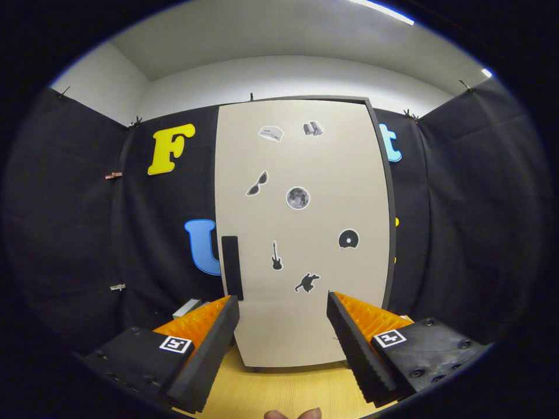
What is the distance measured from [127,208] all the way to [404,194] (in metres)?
1.388

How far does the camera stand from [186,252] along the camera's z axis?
746mm

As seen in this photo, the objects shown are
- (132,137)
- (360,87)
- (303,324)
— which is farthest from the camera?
(360,87)

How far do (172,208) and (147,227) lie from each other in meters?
0.174

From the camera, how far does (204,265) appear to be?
725 mm

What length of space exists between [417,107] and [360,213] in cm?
170.3

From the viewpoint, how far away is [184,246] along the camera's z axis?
0.748 metres

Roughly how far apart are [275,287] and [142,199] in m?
0.832

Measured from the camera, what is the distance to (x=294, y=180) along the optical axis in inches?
11.84

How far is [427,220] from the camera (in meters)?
0.797

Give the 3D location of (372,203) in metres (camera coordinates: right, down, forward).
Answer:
(0.159, -0.012, 0.299)

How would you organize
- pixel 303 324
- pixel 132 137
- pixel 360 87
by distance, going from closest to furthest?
pixel 303 324 < pixel 132 137 < pixel 360 87

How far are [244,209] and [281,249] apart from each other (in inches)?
3.64

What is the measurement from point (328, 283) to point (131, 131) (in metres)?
1.225

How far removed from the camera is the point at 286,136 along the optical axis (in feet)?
1.002

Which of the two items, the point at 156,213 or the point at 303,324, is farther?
the point at 156,213

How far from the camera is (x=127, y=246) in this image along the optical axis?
0.709m

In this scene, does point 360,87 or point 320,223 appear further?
point 360,87

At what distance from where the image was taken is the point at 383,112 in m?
0.841

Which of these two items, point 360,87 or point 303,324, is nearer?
point 303,324

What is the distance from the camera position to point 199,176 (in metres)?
0.768

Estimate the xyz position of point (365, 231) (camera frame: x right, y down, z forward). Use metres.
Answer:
(0.144, 0.041, 0.296)

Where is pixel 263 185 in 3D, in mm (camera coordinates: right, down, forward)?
(-25, -43, 300)
